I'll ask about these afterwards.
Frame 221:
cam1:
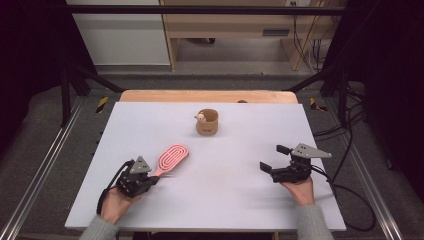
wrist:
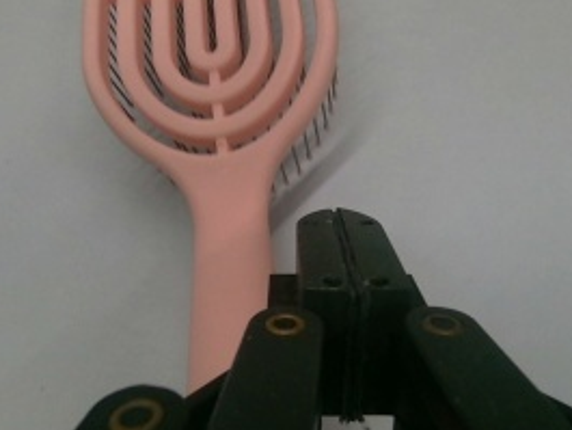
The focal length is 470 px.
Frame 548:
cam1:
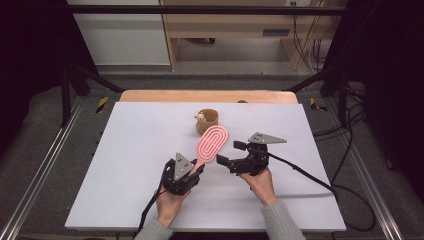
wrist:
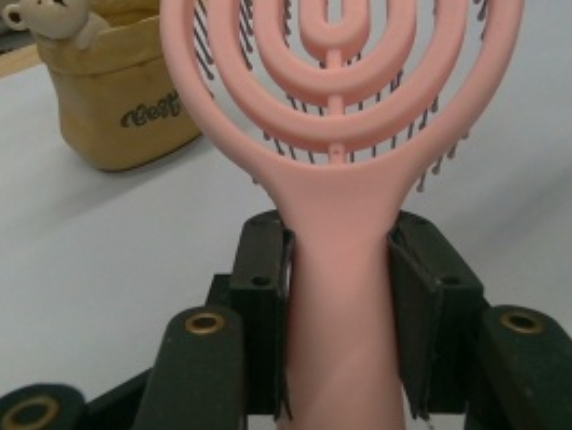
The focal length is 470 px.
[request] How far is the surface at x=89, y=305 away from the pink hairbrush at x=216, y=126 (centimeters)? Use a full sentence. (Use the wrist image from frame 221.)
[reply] A straight line from the surface at x=89, y=305 to the pink hairbrush at x=216, y=126 would be 6.6 cm long.
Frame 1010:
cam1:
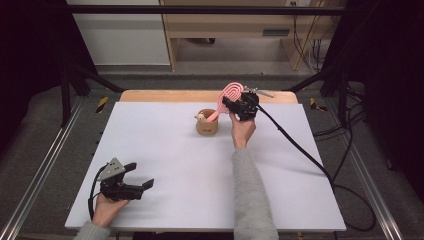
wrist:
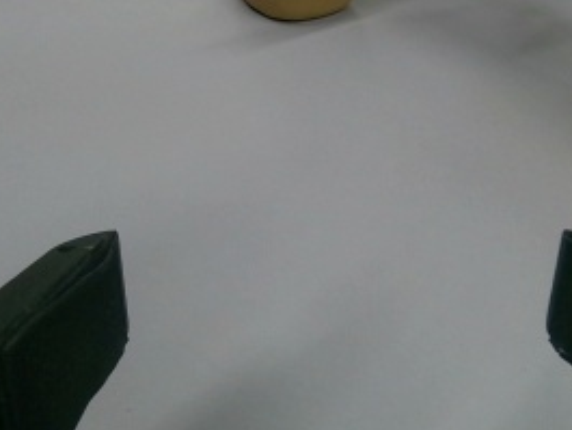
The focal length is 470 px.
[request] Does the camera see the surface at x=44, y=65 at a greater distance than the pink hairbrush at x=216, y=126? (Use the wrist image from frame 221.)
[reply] yes
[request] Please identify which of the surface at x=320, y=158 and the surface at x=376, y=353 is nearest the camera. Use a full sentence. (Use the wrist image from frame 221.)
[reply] Comparing how far the surface at x=320, y=158 and the surface at x=376, y=353 are from the camera, the nearer is the surface at x=376, y=353.
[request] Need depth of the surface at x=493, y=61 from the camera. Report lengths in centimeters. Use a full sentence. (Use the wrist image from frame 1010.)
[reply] The surface at x=493, y=61 lies at roughly 30.7 cm from the camera.
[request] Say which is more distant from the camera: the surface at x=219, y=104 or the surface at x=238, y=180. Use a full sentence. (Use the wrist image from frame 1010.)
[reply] Of the two, the surface at x=219, y=104 and the surface at x=238, y=180, the farther is the surface at x=219, y=104.
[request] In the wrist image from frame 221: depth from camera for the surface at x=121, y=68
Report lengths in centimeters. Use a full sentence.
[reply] The camera is separated from the surface at x=121, y=68 by 13.2 cm.
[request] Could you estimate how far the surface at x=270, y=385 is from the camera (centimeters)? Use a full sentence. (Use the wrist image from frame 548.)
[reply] The surface at x=270, y=385 is at a depth of 7.1 cm.
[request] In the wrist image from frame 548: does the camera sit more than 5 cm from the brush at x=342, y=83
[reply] yes
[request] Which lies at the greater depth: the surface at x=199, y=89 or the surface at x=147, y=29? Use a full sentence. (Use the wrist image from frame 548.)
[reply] As for the surface at x=199, y=89 and the surface at x=147, y=29, the farther away is the surface at x=147, y=29.
